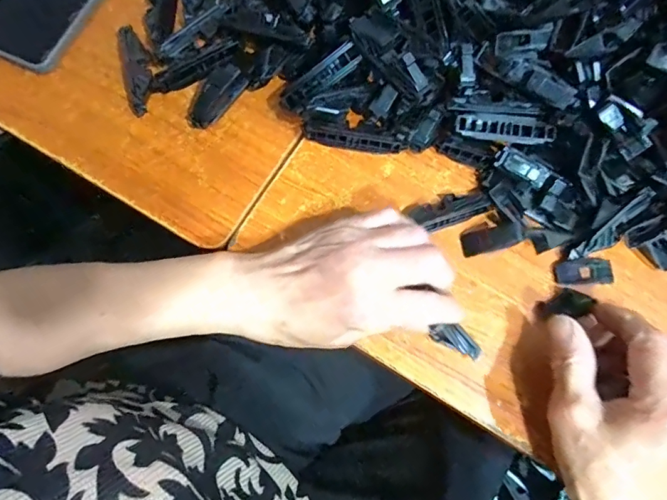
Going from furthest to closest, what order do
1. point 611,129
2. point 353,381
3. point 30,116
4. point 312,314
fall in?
point 353,381 > point 30,116 > point 611,129 > point 312,314

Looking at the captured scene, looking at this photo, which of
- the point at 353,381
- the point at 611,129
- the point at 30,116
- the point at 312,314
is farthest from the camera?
the point at 353,381

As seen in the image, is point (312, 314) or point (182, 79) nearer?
point (312, 314)

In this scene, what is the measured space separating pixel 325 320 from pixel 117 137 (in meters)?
0.235

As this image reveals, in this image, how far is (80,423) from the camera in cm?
24.3

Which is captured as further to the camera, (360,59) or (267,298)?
(360,59)

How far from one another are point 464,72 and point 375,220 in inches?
5.15

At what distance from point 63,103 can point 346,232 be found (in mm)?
272

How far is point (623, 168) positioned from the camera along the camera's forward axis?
33.5cm

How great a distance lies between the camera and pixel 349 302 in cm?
25.8

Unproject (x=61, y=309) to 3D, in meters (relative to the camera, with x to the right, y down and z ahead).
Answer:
(-0.171, 0.038, 0.281)

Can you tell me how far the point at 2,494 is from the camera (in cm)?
18.9

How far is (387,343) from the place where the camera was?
31.5 centimetres

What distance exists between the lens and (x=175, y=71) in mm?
366

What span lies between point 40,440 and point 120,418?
46 millimetres

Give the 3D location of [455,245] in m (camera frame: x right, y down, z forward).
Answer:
(0.092, -0.004, 0.339)

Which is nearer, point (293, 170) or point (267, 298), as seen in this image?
point (267, 298)

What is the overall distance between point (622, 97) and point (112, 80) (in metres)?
0.391

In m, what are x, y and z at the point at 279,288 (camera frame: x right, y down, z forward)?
(-0.033, 0.024, 0.276)

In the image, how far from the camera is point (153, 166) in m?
0.354

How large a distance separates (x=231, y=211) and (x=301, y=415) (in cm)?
21.7

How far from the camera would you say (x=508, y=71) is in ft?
1.060

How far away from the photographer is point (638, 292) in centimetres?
33.3
